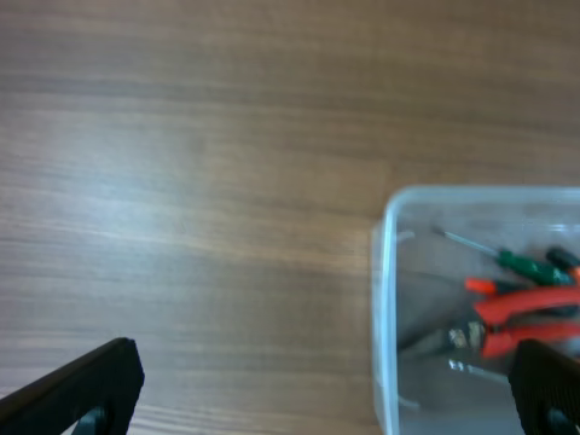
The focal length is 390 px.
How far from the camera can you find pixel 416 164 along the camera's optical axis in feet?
1.123

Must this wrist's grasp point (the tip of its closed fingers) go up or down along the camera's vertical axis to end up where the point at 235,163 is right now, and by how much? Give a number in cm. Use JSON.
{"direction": "up", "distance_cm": 8.0}

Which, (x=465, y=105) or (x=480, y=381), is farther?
(x=465, y=105)

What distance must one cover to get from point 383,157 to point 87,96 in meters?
0.260

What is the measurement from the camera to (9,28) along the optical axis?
1.182 feet

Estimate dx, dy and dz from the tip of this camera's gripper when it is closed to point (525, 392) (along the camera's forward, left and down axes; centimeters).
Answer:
(-1.0, -4.5, 0.6)

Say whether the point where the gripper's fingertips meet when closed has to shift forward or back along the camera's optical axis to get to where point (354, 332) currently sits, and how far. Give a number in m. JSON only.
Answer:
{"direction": "forward", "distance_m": 0.228}

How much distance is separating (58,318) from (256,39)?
286mm

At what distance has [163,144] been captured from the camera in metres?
0.345

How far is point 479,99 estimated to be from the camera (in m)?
0.351

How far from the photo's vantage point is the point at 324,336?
322 mm

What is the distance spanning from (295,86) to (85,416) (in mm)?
317

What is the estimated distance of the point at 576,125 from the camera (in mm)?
348

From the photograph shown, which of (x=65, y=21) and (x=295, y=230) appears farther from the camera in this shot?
(x=65, y=21)

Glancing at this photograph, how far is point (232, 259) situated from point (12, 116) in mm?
219

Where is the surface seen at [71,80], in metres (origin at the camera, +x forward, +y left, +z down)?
(0.353, 0.185, -0.117)

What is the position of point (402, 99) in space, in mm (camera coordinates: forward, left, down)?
(351, -104, -108)

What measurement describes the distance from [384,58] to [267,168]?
151 mm

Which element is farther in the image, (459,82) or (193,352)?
(459,82)

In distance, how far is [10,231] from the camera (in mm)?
335

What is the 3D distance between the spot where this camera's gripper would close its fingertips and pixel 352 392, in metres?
0.250

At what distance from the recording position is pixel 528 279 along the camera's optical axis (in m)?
0.323

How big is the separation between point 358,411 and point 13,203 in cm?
32.6

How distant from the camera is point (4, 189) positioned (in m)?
0.340

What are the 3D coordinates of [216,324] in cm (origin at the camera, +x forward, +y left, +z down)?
(32.4, 5.8, 8.6)
